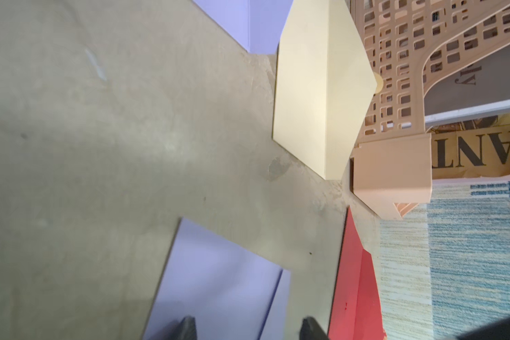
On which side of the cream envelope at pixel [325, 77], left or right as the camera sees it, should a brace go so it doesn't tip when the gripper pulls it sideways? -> left
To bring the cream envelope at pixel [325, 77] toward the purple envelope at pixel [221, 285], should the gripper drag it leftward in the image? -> yes
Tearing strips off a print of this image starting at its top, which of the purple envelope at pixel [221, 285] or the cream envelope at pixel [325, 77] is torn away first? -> the cream envelope
